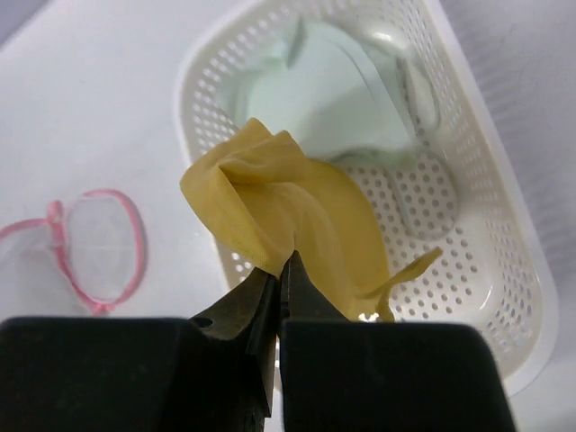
Depth ordering question: the surface at (x=377, y=31) in front of the surface at (x=522, y=302) relative to the camera? -> Nope
Depth ordering question: the surface at (x=226, y=125) in front of the surface at (x=107, y=392) relative to the camera? -> Nope
Depth ordering question: the surface at (x=421, y=162) in front of the surface at (x=148, y=295) relative to the camera? -> Yep
What distance separates the surface at (x=107, y=392) from the surface at (x=226, y=125)? Answer in inches. -> Approx. 15 inches
Could you work out the distance between the surface at (x=377, y=31) and the surface at (x=421, y=162)? Answer in inches. -> Approx. 5 inches
